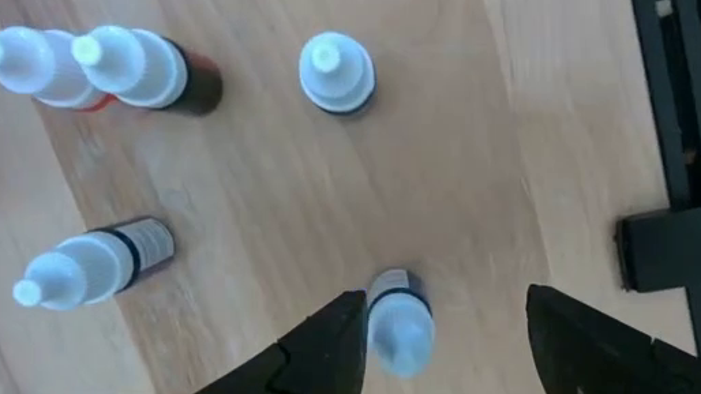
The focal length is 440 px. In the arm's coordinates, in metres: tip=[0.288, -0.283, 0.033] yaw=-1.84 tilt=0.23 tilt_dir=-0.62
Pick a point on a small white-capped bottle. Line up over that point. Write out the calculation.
Small white-capped bottle: pixel (101, 259)
Going straight down, the gripper lands at: (425, 264)
Error right in the image ≈ -0.085 m
Error up in the image ≈ 0.011 m
Image right, in the arm's axes = (cos(yaw), sin(yaw)) = (cos(-1.84), sin(-1.84)) = (-0.266, -0.964)
Image up, in the arm's axes = (-sin(yaw), cos(yaw)) = (0.964, -0.266)
Move = error right × image right + error up × image up = -0.085 × (-0.266, -0.964) + 0.011 × (0.964, -0.266) = (0.033, 0.079) m
New position = tip + move = (0.288, -0.283) + (0.033, 0.079) = (0.321, -0.204) m
Distance to move = √(0.033² + 0.079²) = 0.086 m
Lined up already (within 0.02 m)? 0.086 ≥ 0.02, so no
